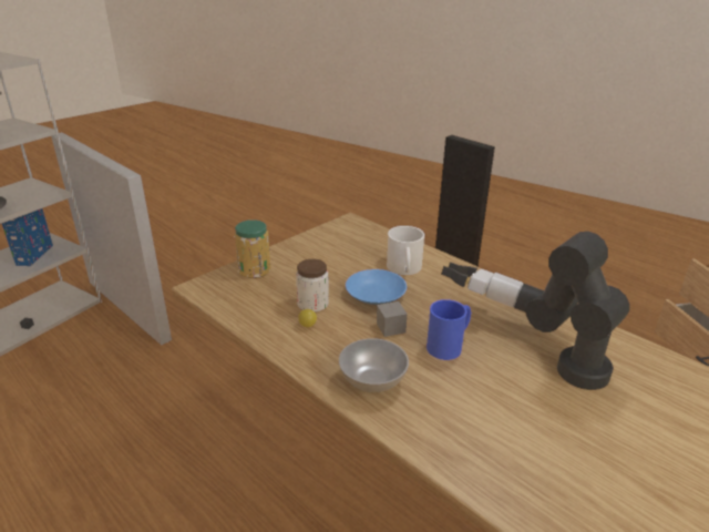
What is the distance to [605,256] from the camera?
1.019 m

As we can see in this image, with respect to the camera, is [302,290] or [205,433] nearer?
[302,290]

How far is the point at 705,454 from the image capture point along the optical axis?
3.087 ft

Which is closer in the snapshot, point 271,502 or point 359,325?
point 359,325

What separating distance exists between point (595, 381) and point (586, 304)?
16.0 cm

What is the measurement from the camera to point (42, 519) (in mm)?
1597

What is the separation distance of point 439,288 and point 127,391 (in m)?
1.276

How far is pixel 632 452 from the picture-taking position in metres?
0.943

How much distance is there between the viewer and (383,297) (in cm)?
132.6

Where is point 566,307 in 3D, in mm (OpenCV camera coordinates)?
(419, 82, 1127)

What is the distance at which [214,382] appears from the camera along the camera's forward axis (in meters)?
2.083

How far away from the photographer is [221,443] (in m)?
1.837

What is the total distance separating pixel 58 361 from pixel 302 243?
1.240 meters

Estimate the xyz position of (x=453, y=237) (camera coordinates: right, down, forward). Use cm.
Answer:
(44.2, -12.6, 254.3)

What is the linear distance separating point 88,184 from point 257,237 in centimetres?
118.9

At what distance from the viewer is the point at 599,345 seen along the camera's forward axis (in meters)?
1.038

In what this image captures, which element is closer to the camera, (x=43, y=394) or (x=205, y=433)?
(x=205, y=433)
